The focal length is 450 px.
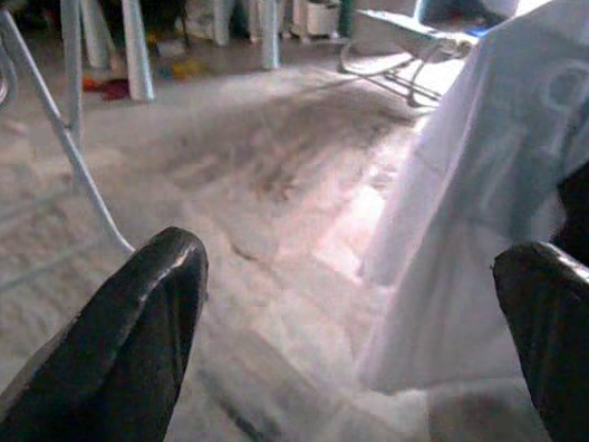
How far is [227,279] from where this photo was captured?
1.104 metres

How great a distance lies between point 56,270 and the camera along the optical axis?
3.620 ft

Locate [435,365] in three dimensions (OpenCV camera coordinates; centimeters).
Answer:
(26.1, 26.6, 81.5)

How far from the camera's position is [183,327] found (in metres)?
0.087

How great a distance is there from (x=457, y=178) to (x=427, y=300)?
0.220m

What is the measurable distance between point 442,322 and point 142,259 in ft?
2.438

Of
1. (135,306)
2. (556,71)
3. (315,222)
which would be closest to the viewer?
(135,306)

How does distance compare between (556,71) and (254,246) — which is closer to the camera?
(556,71)

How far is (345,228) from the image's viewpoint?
1282 millimetres

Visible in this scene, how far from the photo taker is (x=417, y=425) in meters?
0.844

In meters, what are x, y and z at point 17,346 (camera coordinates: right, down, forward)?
(-0.561, 0.255, 0.939)

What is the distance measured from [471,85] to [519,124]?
8.1 cm

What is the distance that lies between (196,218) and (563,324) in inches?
49.22

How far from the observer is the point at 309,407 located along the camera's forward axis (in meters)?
0.865

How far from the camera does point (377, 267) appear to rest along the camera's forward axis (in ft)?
2.346

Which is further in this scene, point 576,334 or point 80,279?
point 80,279

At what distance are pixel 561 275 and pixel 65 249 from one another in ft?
4.111

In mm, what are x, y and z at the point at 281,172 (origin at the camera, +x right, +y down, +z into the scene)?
(-39, -159, 1491)

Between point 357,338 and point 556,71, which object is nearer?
point 556,71

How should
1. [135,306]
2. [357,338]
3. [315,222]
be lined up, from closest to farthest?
[135,306], [357,338], [315,222]

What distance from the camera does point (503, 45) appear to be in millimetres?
513

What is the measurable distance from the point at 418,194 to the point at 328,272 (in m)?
0.544

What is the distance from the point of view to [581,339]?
6.9 cm
